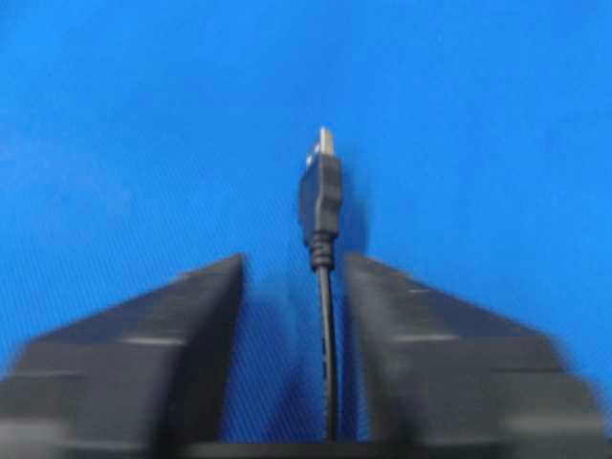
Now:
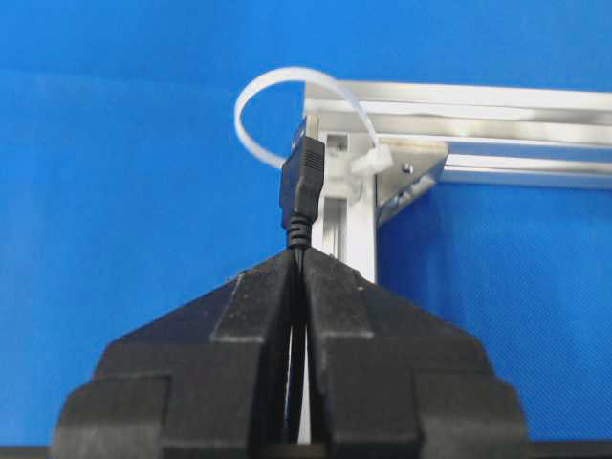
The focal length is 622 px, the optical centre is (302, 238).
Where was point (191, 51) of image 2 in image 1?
out of view
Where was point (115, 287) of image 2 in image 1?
[459, 100]
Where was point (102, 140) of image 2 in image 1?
out of view
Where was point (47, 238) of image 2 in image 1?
[381, 45]
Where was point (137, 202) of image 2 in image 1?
[477, 27]
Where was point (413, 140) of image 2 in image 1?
out of view
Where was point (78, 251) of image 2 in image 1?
[416, 62]
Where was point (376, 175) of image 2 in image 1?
out of view
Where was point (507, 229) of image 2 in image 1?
out of view
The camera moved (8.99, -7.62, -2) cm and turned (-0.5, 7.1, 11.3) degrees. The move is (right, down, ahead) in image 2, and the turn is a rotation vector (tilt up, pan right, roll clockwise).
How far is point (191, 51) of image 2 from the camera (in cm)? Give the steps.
In image 1: out of view, so can't triangulate
Depth by eye ≈ 31.3 cm
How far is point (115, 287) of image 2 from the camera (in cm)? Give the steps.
In image 1: (459, 100)
Lens distortion: small
Without the rotation = (459, 100) rotated by (0.5, -7.1, -11.3) degrees = (350, 77)
Disparity in x = 350 - 115 = 235 px
Pixels from centre = 350 - 302 = 48 px
Depth = (focal length * move right - pixels from centre * move ahead) / disparity = (622 * 8.99 - 48 * (-2)) / 235 = (5591.78 - (-96)) / 235 = 5687.78 / 235 = 24.2 cm
